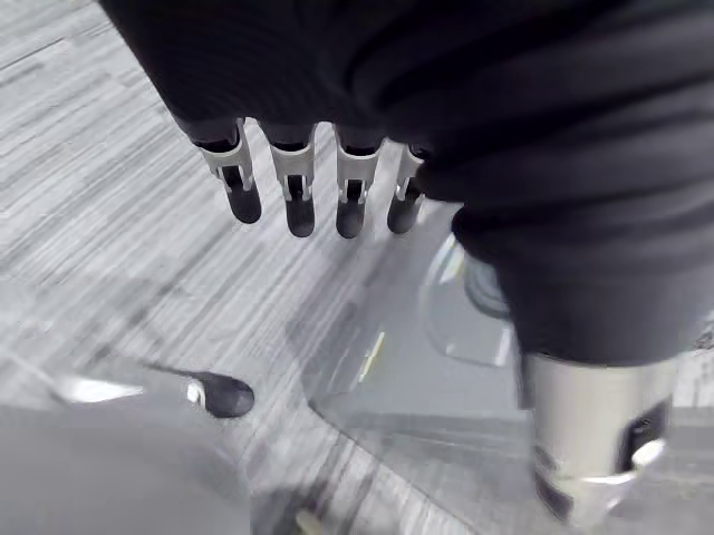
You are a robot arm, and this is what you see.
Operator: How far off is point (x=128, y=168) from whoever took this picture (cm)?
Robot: 58.9 cm
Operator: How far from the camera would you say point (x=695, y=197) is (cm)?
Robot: 4.7 cm
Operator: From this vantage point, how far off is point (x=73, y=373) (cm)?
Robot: 47.1 cm
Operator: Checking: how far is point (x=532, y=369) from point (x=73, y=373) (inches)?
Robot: 23.7 in
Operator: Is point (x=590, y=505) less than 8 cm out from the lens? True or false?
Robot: false
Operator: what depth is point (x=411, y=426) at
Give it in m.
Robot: 0.394 m
